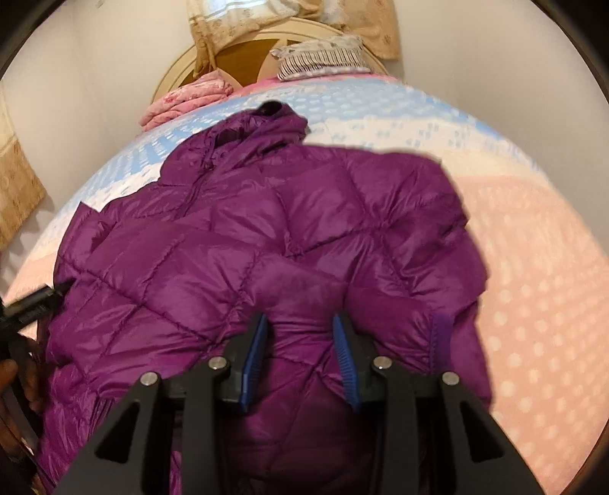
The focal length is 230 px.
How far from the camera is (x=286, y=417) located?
77 mm

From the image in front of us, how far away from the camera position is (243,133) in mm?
335

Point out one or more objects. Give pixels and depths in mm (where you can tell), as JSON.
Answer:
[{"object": "purple jacket", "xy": [267, 244], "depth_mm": 157}, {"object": "bed", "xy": [541, 289]}]

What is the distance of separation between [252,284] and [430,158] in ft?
0.61

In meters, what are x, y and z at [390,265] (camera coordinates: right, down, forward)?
(0.049, 0.003, 0.116)

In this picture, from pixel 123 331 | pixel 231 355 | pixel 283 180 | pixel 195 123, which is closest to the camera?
pixel 231 355

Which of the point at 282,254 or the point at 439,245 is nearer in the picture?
the point at 439,245

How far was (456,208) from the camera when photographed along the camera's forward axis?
13.0 centimetres

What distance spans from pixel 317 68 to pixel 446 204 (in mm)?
1355

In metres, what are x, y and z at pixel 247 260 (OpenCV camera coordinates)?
(-0.029, 0.000, 0.133)

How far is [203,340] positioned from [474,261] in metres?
0.15

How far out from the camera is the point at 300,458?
0.201ft

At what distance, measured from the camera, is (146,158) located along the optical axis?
1.685 feet

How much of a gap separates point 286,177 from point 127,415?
0.722 ft

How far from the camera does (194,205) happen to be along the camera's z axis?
0.739 feet

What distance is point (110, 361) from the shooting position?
0.313 ft

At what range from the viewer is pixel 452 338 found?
0.264 ft

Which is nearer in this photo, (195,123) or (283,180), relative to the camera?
(283,180)
